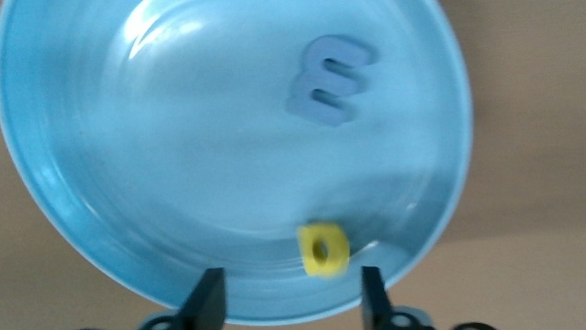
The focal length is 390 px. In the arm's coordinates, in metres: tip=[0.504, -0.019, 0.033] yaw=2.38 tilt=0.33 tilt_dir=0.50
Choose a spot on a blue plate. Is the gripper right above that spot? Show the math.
Blue plate: pixel (162, 18)
Going straight down, the gripper lands at: (297, 264)
Offset right in the image: about -0.056 m
Offset up in the image: about 0.107 m
Image right, in the arm's axes = (cos(yaw), sin(yaw)) = (cos(2.38), sin(2.38)) = (-0.724, 0.690)
Image up, in the arm's axes = (-sin(yaw), cos(yaw)) = (-0.690, -0.724)
Move = offset right * image right + offset up * image up = -0.056 * (-0.724, 0.690) + 0.107 * (-0.690, -0.724) = (-0.033, -0.116) m
Target = tip + move = (0.504, -0.019) + (-0.033, -0.116) = (0.471, -0.135) m
Distance to move = sqrt((-0.033)^2 + (-0.116)^2) = 0.121 m
Lined up (within 0.02 m)? 0.121 >= 0.02, so no
